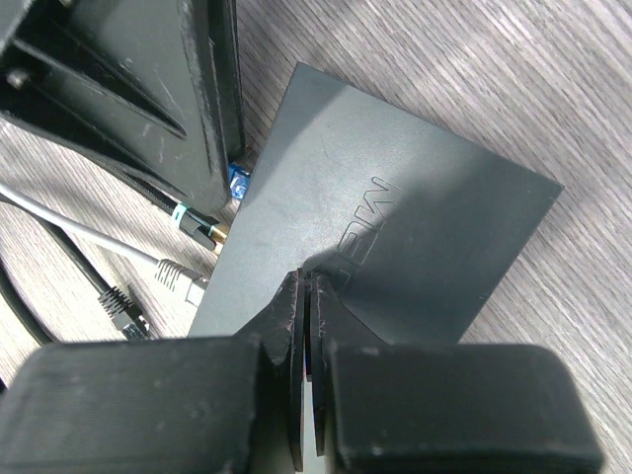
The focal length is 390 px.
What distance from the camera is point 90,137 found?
0.403 ft

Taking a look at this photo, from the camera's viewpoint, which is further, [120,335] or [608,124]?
[120,335]

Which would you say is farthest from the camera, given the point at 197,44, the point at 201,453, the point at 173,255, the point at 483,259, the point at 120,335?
the point at 120,335

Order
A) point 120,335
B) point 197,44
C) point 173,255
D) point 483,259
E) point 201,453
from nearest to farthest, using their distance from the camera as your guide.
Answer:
point 201,453
point 197,44
point 483,259
point 173,255
point 120,335

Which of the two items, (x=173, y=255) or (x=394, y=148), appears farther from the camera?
(x=173, y=255)

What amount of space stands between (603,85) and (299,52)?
113 millimetres

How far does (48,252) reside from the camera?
240 mm

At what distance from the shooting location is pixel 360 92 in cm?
13.3

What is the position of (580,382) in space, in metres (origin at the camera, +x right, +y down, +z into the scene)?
(0.099, 0.055, 0.145)

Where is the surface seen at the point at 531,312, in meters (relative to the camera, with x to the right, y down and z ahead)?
(0.082, 0.029, 0.147)

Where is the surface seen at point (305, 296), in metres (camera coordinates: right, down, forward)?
(-0.004, 0.018, 0.118)

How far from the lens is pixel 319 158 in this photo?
14.2cm

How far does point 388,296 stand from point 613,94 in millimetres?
102

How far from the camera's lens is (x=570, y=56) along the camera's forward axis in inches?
5.13

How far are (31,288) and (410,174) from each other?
0.846 feet

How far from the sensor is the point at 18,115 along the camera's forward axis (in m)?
0.108

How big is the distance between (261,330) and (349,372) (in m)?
0.058

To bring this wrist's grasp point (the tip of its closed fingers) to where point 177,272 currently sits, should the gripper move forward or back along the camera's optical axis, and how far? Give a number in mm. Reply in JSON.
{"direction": "forward", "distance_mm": 37}

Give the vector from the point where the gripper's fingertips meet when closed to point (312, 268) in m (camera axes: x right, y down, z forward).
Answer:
(0.001, -0.006, 0.001)

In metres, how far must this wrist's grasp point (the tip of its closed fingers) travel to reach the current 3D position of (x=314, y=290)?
0.028

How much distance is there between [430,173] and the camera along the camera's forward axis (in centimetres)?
12.9

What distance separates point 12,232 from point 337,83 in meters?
0.242

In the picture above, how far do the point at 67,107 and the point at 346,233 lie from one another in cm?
10.0

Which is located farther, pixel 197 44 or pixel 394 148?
pixel 394 148

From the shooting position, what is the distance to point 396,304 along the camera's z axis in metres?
0.140

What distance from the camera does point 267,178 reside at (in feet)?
0.494

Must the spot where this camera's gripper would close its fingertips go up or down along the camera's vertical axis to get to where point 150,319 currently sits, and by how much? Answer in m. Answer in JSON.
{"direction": "down", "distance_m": 0.029}
